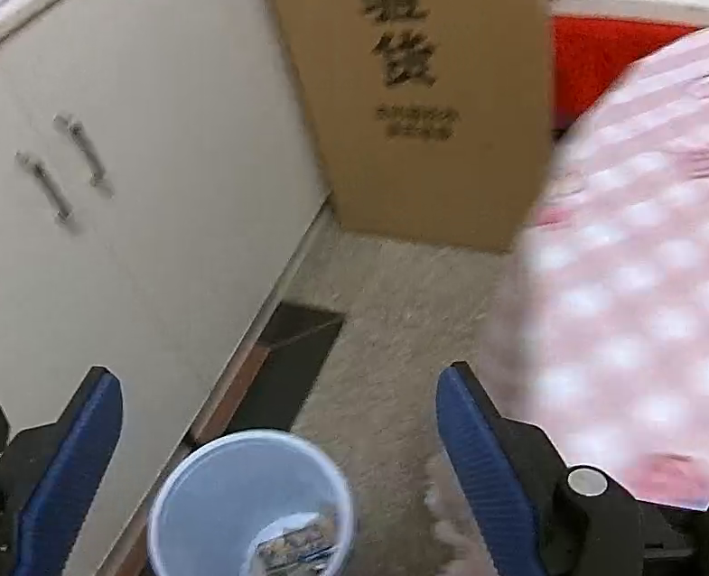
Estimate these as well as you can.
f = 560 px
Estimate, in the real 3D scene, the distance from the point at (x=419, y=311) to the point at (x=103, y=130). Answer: 26.4 in
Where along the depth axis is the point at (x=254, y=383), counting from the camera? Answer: 40.6 in
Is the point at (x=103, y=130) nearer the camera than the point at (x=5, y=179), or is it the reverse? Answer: the point at (x=5, y=179)
